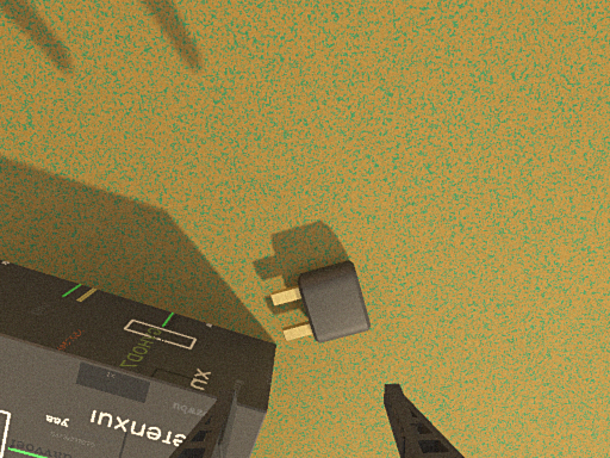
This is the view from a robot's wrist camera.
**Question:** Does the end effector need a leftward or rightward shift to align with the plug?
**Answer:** Right

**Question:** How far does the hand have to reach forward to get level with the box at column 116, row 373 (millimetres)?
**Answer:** 28 millimeters

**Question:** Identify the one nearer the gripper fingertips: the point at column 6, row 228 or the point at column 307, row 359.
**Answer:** The point at column 307, row 359

